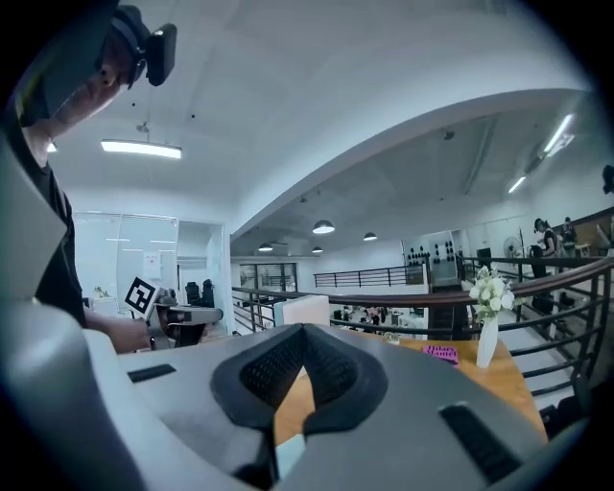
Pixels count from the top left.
- From the camera's point of view, is point (193, 138) or point (420, 239) farther away?
A) point (420, 239)
B) point (193, 138)
- A
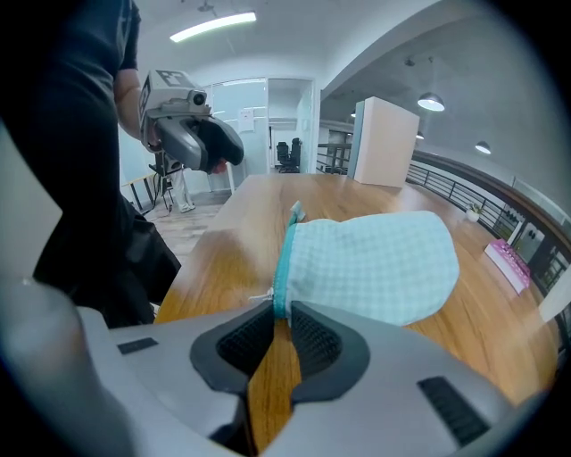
- From the camera's point of view, is the white box at (384, 135) or point (198, 245) farther away?
A) point (198, 245)
B) the white box at (384, 135)
- B
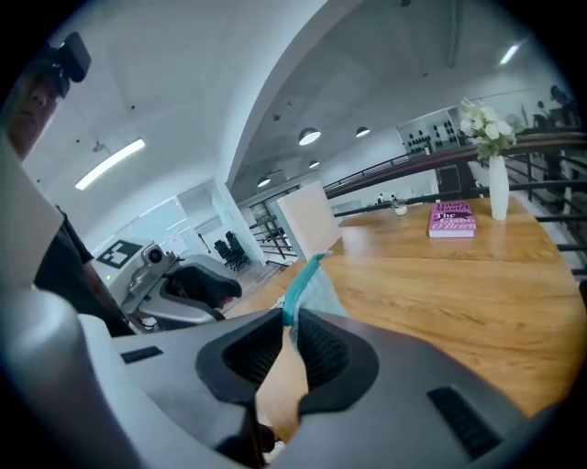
- From the camera's point of view, is point (296, 111) or point (354, 169) farther away?
A) point (296, 111)
B) point (354, 169)
- B
